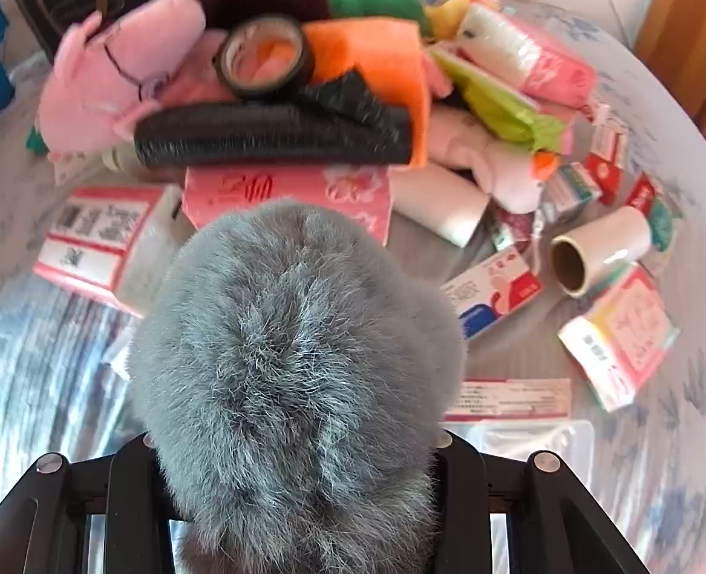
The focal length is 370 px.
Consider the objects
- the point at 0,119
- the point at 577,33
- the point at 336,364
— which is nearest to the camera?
the point at 336,364

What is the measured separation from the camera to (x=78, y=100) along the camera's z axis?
0.144 meters

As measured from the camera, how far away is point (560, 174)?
0.867 ft

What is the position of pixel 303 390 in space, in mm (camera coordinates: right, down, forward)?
(-8, 17, 60)

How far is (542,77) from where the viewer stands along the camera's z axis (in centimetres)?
23.5

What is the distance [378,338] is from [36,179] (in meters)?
0.460

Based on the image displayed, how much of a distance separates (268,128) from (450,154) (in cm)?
13.6

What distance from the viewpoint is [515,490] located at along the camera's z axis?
0.069 meters

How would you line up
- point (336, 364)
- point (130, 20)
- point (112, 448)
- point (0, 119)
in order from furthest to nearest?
point (0, 119)
point (112, 448)
point (130, 20)
point (336, 364)

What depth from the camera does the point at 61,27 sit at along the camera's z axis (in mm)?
348

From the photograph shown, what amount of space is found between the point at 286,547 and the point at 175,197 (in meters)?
0.223

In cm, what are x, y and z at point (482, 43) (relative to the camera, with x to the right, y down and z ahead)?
(11.9, -20.2, 25.4)

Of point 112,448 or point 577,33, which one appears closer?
point 112,448

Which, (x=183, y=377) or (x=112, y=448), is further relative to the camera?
(x=112, y=448)

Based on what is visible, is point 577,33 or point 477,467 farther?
point 577,33

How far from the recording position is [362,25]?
0.610ft

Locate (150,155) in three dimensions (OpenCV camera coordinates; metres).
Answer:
(-0.109, -0.072, 0.172)

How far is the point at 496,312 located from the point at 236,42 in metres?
0.229

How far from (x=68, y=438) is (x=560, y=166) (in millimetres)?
450

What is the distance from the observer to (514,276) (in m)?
0.237

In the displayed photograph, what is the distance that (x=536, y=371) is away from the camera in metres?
0.236

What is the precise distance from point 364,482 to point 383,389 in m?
0.016

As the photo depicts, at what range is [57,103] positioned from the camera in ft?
0.470
